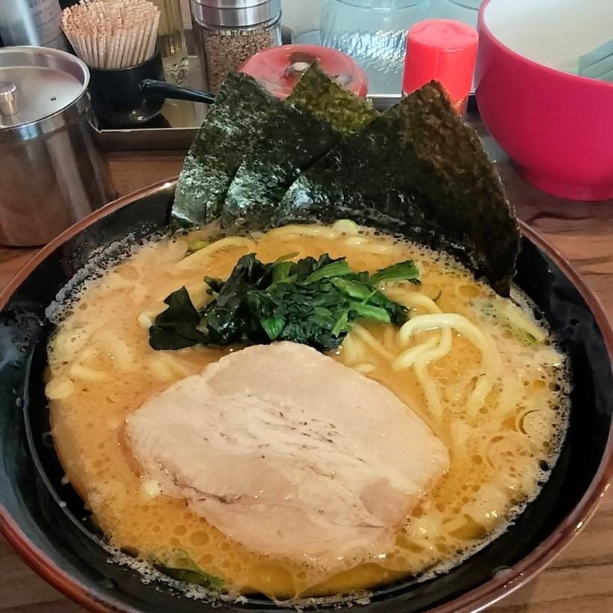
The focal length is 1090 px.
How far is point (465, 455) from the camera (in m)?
0.397
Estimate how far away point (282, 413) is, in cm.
40.0
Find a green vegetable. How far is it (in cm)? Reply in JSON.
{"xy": [281, 305], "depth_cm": 42.6}
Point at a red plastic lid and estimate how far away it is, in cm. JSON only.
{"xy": [297, 61], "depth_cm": 53.9}
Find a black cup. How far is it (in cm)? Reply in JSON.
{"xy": [126, 94], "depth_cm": 55.9}
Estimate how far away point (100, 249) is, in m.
0.461
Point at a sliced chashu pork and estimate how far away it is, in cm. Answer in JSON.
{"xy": [288, 452], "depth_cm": 38.8}
